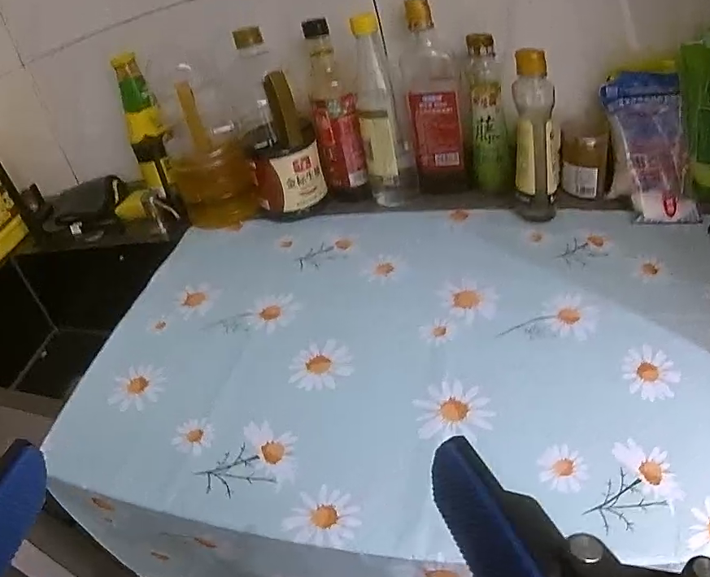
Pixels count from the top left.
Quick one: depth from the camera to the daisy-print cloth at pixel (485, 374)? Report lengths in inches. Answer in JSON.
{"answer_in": 16.4}
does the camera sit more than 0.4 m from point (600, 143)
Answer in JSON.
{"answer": true}
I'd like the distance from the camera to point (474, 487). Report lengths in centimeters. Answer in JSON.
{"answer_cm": 10.1}
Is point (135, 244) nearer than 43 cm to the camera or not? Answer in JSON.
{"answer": false}
